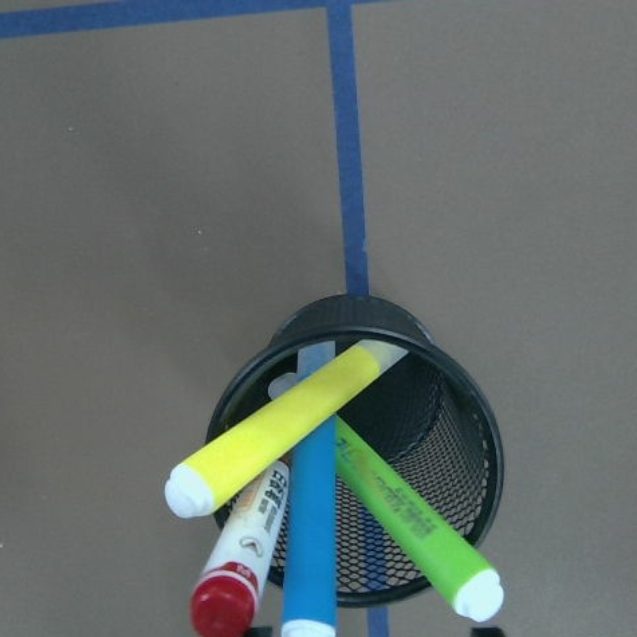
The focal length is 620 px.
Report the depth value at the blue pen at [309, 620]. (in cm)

16.6

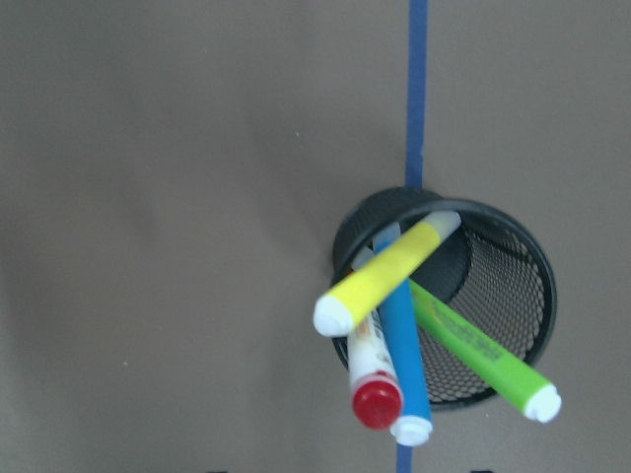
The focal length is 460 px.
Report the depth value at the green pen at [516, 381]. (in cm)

16.8

